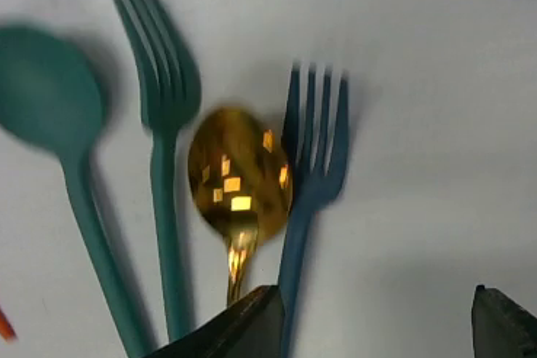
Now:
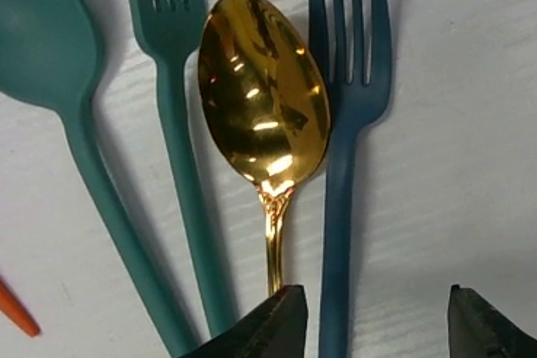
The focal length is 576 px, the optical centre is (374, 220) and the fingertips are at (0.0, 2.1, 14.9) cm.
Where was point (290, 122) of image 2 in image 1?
[260, 197]
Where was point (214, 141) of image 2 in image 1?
[194, 202]
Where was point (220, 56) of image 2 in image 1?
[211, 149]
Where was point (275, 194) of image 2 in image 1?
[241, 245]
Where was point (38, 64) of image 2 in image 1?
[49, 121]
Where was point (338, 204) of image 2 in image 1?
[292, 261]
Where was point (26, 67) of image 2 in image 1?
[38, 122]
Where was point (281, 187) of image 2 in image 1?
[246, 244]
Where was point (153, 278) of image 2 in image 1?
[126, 302]
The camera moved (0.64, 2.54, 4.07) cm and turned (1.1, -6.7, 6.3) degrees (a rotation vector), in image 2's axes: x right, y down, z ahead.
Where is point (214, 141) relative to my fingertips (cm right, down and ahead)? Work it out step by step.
Match in image 1: (194, 202)
Lens distortion: small
With the camera's turn undone = (194, 202) rotated by (-1.1, 6.7, -6.3) degrees = (265, 229)
Parallax in y = 229 - 141 = 88 px
Pixels from centre = 229 - 220 = 9 px
Depth = (focal length * move down - pixels from centre * move ahead) / parallax = (576 * 2.54 - 9 * 4.07) / 88 = (1463.04 - 36.63) / 88 = 1426.41 / 88 = 16.2 cm
Right of the camera = (x - centre x) * depth / focal length = (214 - 374) * 16.2 / 576 = -4.5 cm
Down from the camera = (y - centre y) * depth / focal length = (141 - 220) * 16.2 / 576 = -2.2 cm
From the fingertips = (right, down, depth) - fingertips = (-4.5, -2.2, 16.2) - (0.0, 2.1, 14.9) = (-4.5, -4.3, 1.3) cm
Would closing now pinch that exact spot? no
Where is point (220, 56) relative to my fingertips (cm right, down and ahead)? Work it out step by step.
Match in image 1: (211, 149)
Lens distortion: small
With the camera's turn undone = (211, 149) rotated by (-1.1, 6.7, -6.3) degrees = (276, 176)
Parallax in y = 176 - 56 = 120 px
Pixels from centre = 176 - 220 = -44 px
Depth = (focal length * move down - pixels from centre * move ahead) / parallax = (576 * 2.54 - (-44) * 4.07) / 120 = (1463.04 - (-179.08)) / 120 = 1642.12 / 120 = 13.7 cm
Right of the camera = (x - centre x) * depth / focal length = (220 - 374) * 13.7 / 576 = -3.7 cm
Down from the camera = (y - centre y) * depth / focal length = (56 - 220) * 13.7 / 576 = -3.9 cm
From the fingertips = (right, down, depth) - fingertips = (-3.7, -3.9, 13.7) - (0.0, 2.1, 14.9) = (-3.7, -6.0, -1.2) cm
Would closing now pinch that exact spot? no
